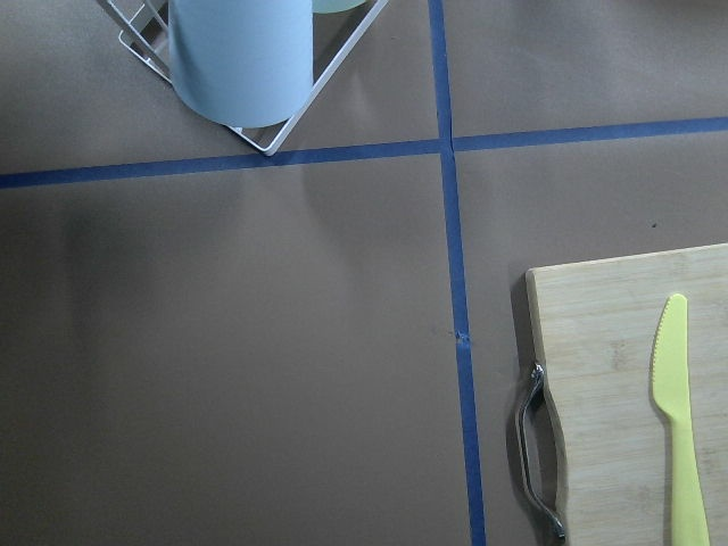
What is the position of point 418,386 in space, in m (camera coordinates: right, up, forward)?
(0.036, -0.074, 0.356)

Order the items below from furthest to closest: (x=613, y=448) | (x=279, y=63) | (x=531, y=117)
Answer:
1. (x=531, y=117)
2. (x=613, y=448)
3. (x=279, y=63)

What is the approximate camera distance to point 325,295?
0.360m

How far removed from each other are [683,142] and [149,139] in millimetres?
367

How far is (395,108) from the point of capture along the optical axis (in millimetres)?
366

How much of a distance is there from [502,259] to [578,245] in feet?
0.172

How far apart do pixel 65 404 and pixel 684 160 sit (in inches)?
17.80

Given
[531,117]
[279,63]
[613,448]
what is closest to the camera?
[279,63]

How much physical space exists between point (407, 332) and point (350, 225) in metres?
0.082

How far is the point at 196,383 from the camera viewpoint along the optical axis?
0.357 meters

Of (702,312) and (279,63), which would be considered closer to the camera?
(279,63)

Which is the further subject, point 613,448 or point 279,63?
point 613,448

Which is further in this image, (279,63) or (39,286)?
(39,286)

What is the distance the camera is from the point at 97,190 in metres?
0.364

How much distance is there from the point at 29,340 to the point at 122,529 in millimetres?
142

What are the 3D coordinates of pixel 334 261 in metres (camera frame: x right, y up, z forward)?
(-0.020, 0.010, 0.361)

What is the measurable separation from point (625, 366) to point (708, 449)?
0.076m

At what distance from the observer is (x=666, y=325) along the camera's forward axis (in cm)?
34.2

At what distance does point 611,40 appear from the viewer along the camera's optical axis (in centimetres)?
36.6

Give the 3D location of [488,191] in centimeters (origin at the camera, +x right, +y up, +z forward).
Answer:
(8.5, 5.8, 36.2)

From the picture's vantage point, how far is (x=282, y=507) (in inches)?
13.89

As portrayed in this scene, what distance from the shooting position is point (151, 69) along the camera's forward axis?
14.53 inches

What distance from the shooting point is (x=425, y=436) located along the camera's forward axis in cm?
35.4
